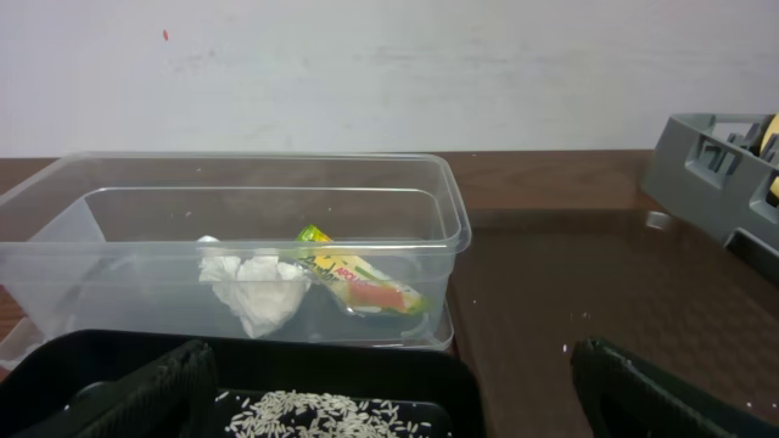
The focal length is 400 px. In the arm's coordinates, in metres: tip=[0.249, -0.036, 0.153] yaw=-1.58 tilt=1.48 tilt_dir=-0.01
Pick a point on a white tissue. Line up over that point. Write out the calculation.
White tissue: at (261, 286)
Going straight down, the gripper lands: below the image
Error right in the image ~ -0.080 m
Error up in the image ~ 0.133 m
Image right, in the arm's axes = (cos(yaw), sin(yaw)) = (cos(-1.58), sin(-1.58)) = (-0.009, -1.000)
Image up, in the arm's axes = (-sin(yaw), cos(yaw)) = (1.000, -0.009)
Move = error right * image right + error up * image up = -0.080 * (-0.009, -1.000) + 0.133 * (1.000, -0.009) = (0.134, 0.079) m
New position = tip + move = (0.249, -0.036) + (0.134, 0.079) = (0.383, 0.043) m
Distance to move = sqrt(0.134**2 + 0.079**2) = 0.156 m
Lined up to begin with (within 0.02 m)? 0.156 >= 0.02, so no
